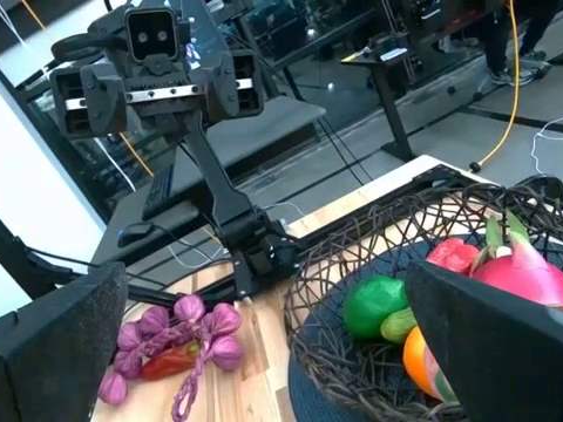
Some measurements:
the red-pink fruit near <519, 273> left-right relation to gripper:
Right
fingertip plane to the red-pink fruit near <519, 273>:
19.1 cm
